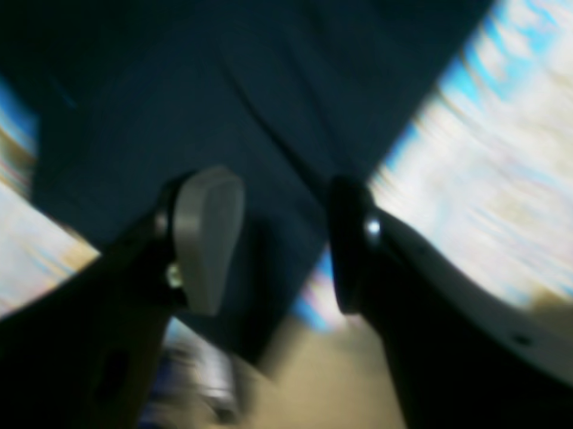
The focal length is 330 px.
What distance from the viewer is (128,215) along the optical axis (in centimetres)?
17.9

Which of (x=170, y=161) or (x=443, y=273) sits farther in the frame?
(x=170, y=161)

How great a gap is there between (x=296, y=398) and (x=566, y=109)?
227mm

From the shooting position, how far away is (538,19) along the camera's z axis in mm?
195

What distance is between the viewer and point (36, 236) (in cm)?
17.7

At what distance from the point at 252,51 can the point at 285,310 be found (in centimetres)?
14.7

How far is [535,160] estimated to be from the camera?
19.3 centimetres

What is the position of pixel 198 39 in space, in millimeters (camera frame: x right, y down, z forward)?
(-50, -99, 183)

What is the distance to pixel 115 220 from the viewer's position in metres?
0.179

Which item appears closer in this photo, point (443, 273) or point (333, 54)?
point (443, 273)

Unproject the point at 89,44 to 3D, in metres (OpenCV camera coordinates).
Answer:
(-0.112, -0.096, 0.180)

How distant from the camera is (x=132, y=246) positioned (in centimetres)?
7.9

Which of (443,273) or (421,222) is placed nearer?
(443,273)

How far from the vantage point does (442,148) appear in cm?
19.1

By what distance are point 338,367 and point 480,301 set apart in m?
0.140

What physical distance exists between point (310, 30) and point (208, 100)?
70 mm

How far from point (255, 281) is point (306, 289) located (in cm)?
2.9

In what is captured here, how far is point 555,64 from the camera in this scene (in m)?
0.195

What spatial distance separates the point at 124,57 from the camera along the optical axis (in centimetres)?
18.1

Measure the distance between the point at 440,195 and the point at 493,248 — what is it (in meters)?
0.042

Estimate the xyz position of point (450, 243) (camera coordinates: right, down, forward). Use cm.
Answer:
(9.3, 1.7, 19.0)
